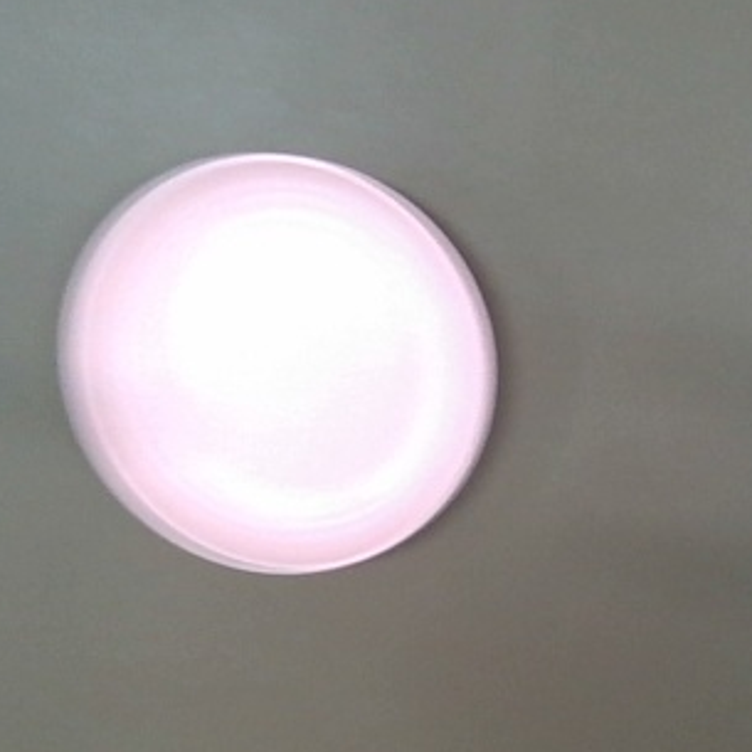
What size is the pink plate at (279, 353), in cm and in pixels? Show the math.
Real span ≈ 20.7 cm
Edges: (62, 363), (494, 363)
Span in pixels = 494 − 62 = 432 px
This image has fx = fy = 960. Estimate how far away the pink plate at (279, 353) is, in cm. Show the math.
Distance = focal length × real span / span in pixels = 960 × 20.7 / 432 = 46.0 cm
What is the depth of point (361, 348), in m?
0.46
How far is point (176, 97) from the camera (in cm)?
43.7
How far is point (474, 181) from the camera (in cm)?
44.7
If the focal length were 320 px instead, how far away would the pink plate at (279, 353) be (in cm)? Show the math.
Distance = focal length × real span / span in pixels = 320 × 20.7 / 432 = 15.3 cm
